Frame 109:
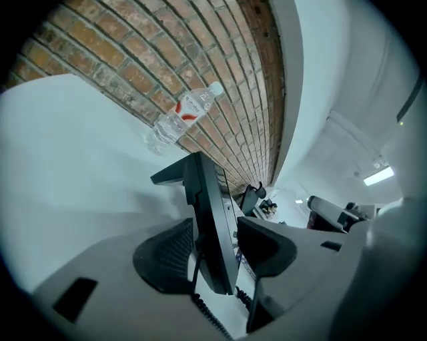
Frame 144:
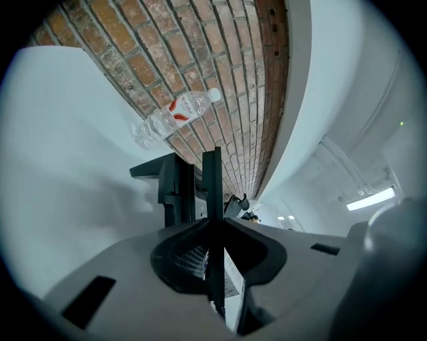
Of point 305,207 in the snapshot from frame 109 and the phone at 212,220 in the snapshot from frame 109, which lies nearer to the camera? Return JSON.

{"answer": "phone at 212,220 in the snapshot from frame 109"}

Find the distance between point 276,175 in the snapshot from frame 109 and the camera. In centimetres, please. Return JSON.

{"answer_cm": 174.5}

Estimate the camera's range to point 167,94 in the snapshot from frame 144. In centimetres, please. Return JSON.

{"answer_cm": 26.8}

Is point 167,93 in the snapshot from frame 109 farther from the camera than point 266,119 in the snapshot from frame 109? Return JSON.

{"answer": false}

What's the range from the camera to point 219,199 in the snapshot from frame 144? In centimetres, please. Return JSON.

{"answer_cm": 10.0}

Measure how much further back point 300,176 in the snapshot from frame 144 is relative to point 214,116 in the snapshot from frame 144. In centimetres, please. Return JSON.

{"answer_cm": 222.1}

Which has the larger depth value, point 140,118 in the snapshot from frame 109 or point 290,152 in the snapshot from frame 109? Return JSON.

{"answer": "point 290,152 in the snapshot from frame 109"}

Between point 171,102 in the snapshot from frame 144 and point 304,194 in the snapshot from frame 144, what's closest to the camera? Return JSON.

{"answer": "point 171,102 in the snapshot from frame 144"}

